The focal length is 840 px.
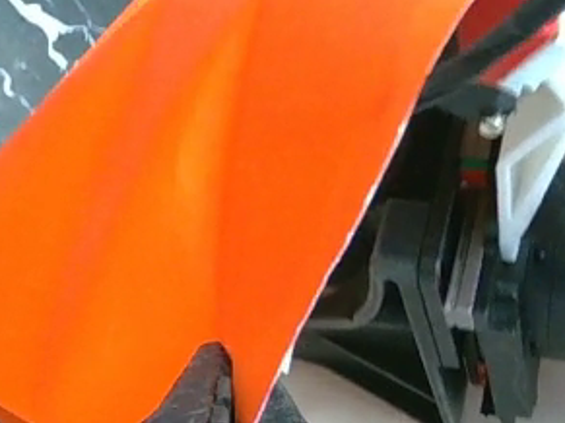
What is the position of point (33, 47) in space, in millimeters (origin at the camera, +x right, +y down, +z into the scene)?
(-119, -78, 403)

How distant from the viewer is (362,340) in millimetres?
263

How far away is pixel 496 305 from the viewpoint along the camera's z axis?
20.6cm

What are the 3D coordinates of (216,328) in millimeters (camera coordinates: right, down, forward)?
(-11, 20, 143)

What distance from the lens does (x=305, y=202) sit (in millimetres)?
138

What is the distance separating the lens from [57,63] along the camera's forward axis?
1.338 feet

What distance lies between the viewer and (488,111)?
180 mm

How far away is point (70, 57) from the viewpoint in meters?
0.41

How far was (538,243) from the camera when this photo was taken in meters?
0.22

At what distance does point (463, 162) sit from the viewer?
0.21 m

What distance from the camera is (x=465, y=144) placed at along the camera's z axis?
8.20 inches

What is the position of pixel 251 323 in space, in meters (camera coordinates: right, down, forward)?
(-0.005, 0.018, 0.134)
